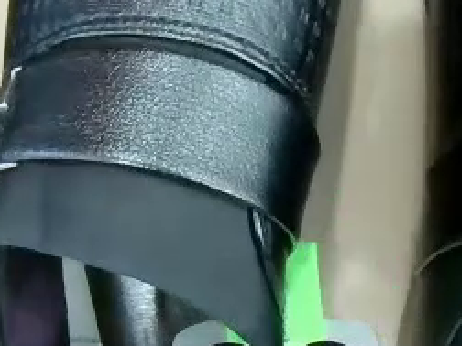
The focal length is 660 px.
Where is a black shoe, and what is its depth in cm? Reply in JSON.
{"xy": [143, 156], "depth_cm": 10.9}
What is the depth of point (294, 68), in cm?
12.9
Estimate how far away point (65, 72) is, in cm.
11.8
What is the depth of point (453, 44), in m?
0.150
